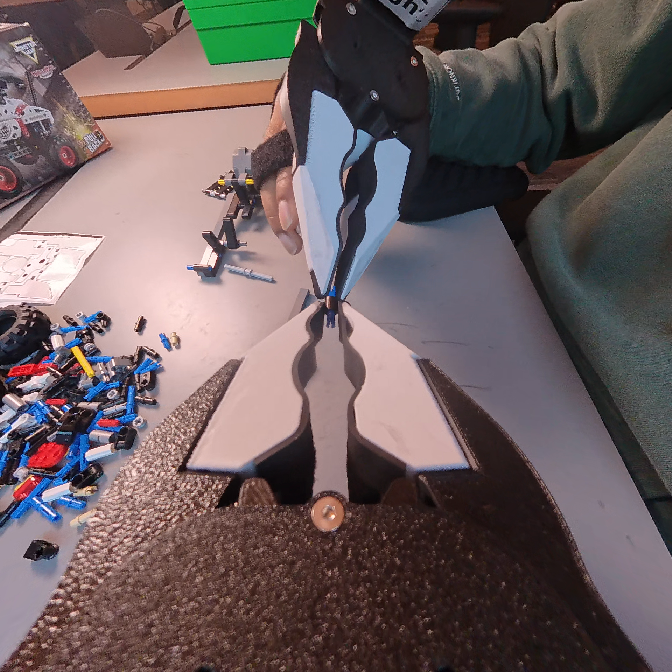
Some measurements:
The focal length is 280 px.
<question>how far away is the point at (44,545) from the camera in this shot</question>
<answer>16.3 centimetres</answer>
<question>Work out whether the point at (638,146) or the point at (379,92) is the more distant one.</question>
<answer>the point at (638,146)</answer>
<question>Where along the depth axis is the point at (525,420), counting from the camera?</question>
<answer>18.8 centimetres</answer>
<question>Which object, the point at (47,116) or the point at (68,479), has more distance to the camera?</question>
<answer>the point at (47,116)</answer>
